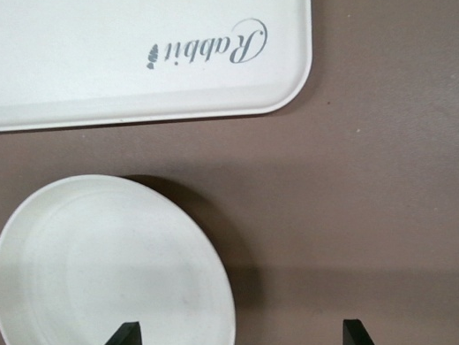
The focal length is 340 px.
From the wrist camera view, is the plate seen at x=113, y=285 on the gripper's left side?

yes

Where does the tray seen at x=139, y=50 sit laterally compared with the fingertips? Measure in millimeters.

left 77 millimeters

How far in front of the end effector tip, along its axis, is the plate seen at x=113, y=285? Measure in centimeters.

about 10.7 centimeters

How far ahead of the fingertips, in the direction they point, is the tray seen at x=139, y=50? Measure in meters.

about 0.096 meters

